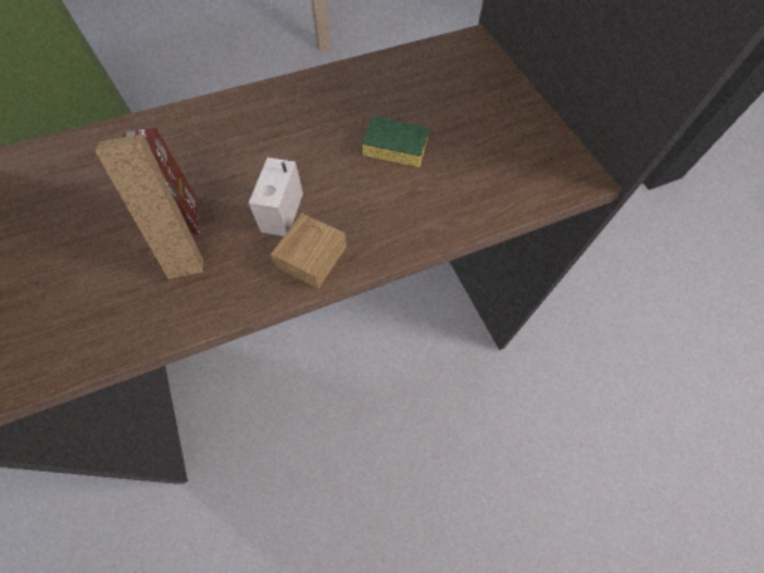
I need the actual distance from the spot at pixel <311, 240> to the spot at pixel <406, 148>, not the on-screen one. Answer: 24.0 centimetres
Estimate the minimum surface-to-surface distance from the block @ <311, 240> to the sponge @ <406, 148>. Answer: 17.9 centimetres
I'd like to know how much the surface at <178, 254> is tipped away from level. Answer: 70°
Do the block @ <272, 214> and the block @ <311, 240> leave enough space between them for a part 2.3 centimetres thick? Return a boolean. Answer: false
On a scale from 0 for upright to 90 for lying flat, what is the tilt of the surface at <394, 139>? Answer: 90°
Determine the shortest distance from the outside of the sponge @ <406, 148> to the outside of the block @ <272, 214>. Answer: 13.2 centimetres
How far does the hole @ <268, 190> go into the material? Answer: 1.1 centimetres
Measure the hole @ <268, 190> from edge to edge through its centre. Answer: 2.2 centimetres
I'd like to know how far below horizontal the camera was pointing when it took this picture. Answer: 63°
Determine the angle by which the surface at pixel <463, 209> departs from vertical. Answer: 90°
